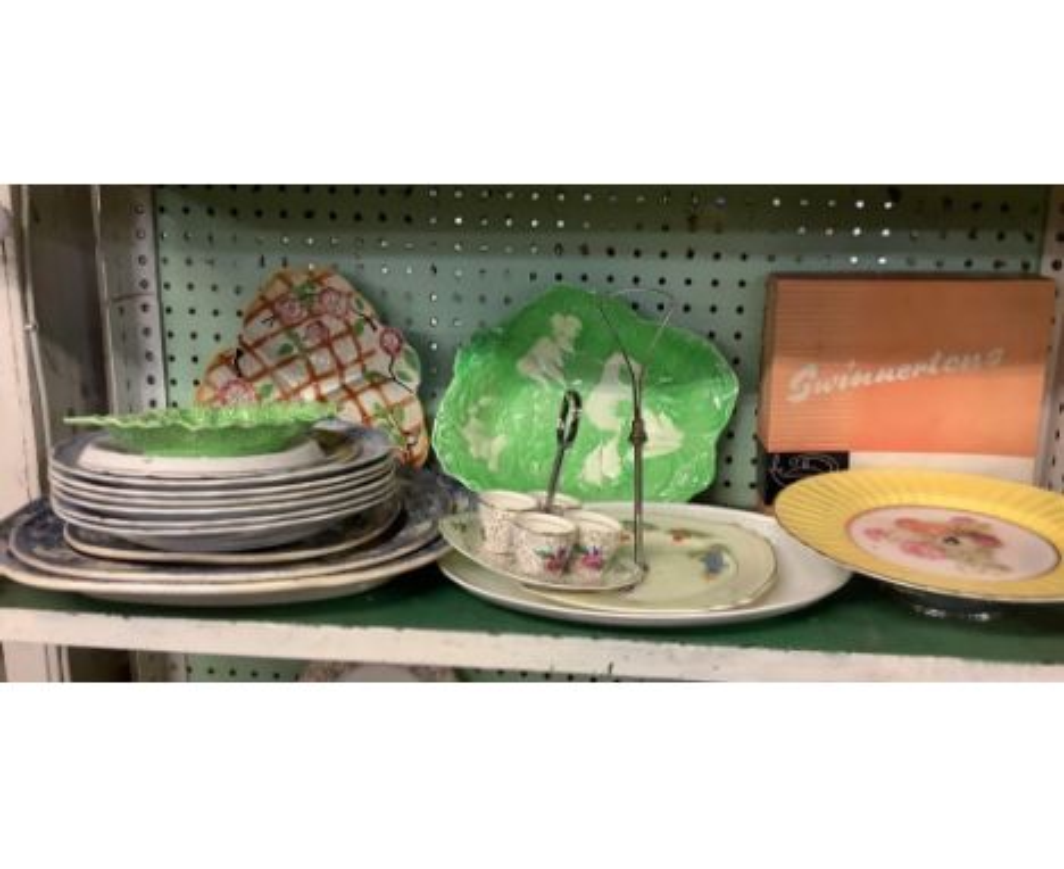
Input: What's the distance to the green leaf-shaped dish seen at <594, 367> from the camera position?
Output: About 126.8 cm from the camera.
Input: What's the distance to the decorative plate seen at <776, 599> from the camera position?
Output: About 106.4 cm from the camera.
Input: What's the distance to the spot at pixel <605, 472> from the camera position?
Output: About 126.0 cm from the camera.
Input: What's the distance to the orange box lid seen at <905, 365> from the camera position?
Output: About 118.7 cm from the camera.
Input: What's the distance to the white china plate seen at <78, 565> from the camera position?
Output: About 105.3 cm from the camera.
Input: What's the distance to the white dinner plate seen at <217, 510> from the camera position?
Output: About 103.5 cm from the camera.
